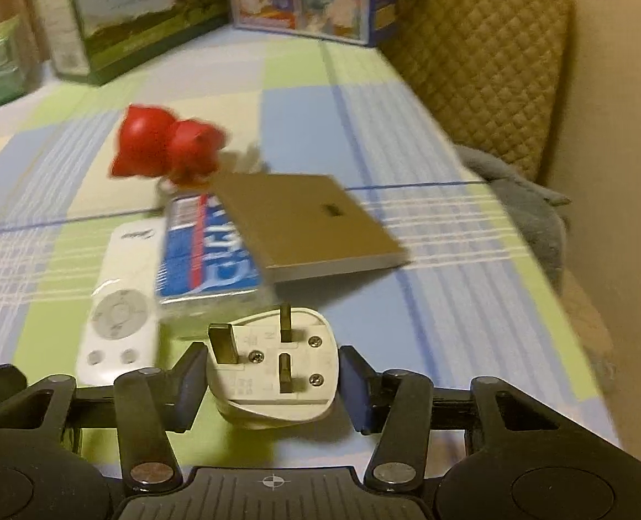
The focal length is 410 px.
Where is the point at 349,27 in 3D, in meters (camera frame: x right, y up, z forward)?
(0.044, 0.298, 0.472)

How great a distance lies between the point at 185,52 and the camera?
491 millimetres

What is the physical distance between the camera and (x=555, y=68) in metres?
0.617

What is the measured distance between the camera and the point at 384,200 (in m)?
0.276

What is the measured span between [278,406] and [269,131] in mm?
264

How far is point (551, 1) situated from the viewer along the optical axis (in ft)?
1.744

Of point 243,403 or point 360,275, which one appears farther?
point 360,275

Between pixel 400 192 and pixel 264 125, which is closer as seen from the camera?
pixel 400 192

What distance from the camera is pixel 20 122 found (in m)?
0.383

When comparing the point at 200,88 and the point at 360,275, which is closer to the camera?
the point at 360,275

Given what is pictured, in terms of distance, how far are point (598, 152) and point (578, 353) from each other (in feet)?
2.183

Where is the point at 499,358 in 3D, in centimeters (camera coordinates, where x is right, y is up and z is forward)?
(9.2, -5.0, 19.2)

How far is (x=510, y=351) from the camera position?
0.639 feet

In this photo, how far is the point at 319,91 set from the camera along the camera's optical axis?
38.9 centimetres

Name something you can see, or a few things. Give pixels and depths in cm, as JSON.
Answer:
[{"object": "white remote", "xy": [119, 309], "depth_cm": 19.3}, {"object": "red cat figurine", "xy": [169, 144], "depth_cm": 22.4}, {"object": "blue-and-white packet", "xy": [208, 260], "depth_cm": 19.6}, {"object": "flat grey box", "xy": [301, 221], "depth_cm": 22.3}, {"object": "white plug", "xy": [274, 365], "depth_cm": 13.3}]

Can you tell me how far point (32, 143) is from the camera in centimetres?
34.4

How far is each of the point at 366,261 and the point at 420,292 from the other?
0.036m

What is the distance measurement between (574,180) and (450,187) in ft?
2.125
